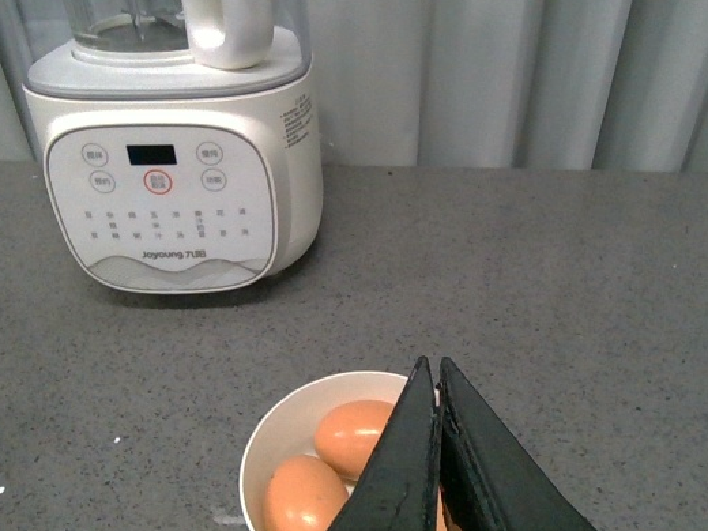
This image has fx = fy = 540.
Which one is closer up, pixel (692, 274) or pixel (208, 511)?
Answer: Pixel (208, 511) is nearer the lens.
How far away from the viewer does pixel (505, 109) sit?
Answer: Close to 0.596 meters.
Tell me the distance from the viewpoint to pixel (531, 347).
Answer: That's 0.390 meters.
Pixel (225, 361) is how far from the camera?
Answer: I'd estimate 0.386 meters.
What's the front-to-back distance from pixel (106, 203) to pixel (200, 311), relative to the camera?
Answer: 0.059 meters farther.
